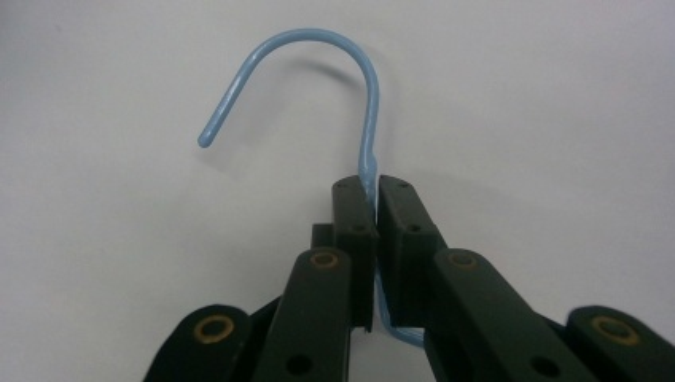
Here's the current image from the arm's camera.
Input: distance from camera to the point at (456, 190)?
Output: Around 0.120 m.
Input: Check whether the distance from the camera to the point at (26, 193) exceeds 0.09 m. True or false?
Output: True
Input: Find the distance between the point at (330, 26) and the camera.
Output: Roughly 0.138 m.
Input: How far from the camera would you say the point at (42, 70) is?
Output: Depth: 0.145 m.
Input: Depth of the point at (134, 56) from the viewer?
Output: Roughly 0.143 m from the viewpoint.
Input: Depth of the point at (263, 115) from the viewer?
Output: 0.132 m or so.
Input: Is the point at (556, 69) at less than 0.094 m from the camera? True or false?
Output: False
